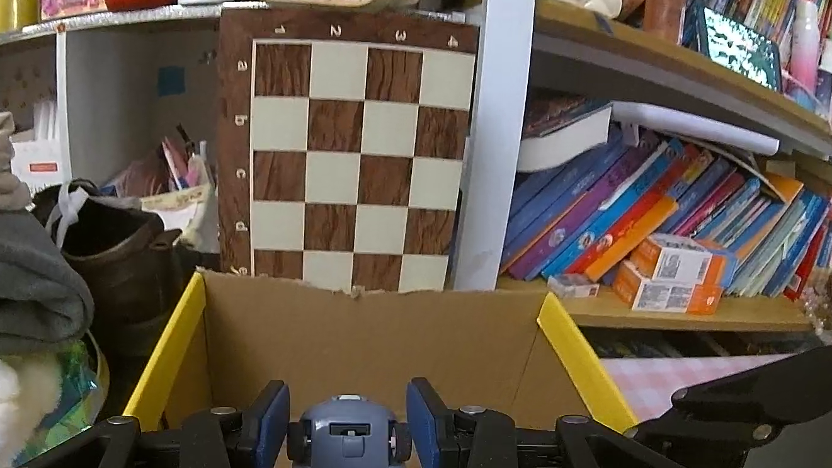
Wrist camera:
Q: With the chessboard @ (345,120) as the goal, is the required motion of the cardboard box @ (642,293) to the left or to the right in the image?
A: left
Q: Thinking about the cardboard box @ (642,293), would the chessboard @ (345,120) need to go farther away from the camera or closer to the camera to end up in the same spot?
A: farther
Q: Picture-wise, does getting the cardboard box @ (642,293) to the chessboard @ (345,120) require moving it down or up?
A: up
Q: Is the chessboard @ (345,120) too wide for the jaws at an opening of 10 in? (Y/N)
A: N
